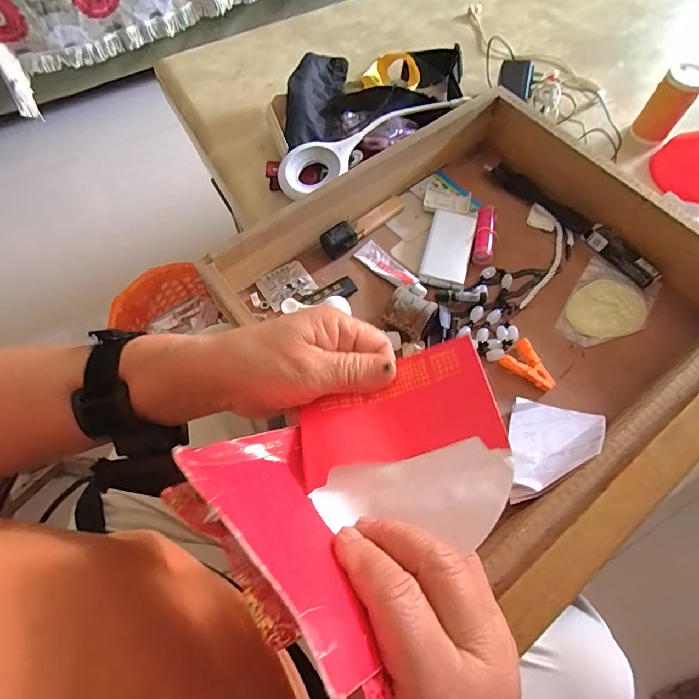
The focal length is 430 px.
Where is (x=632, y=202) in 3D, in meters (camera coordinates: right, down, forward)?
(0.317, -0.164, 0.484)

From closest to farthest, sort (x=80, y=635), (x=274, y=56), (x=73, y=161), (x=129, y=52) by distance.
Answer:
(x=80, y=635), (x=274, y=56), (x=129, y=52), (x=73, y=161)

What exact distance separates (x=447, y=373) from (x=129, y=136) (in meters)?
1.794

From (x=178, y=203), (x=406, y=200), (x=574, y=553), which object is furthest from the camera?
(x=178, y=203)

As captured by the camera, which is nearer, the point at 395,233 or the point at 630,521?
the point at 630,521

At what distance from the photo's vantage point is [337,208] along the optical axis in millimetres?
496

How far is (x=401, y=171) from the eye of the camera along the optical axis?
0.527 m

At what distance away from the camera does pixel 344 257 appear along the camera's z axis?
0.518 m

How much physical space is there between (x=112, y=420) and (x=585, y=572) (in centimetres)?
31.9

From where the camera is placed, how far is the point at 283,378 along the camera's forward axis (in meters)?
0.230

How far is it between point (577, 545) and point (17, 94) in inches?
66.10

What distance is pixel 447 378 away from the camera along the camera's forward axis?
23.5 cm

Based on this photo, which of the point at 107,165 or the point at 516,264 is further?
the point at 107,165

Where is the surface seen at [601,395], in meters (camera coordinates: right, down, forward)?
(0.253, 0.047, 0.435)

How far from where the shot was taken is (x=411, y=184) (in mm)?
560

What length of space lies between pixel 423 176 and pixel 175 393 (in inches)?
17.52

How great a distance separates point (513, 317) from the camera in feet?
1.564

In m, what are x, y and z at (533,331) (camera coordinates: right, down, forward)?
(0.201, -0.020, 0.472)

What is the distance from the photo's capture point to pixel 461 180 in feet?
1.895

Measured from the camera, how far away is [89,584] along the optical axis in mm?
210

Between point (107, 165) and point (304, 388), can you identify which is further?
point (107, 165)

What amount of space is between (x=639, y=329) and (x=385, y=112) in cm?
40.9

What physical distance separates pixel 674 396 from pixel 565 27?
2.448 ft
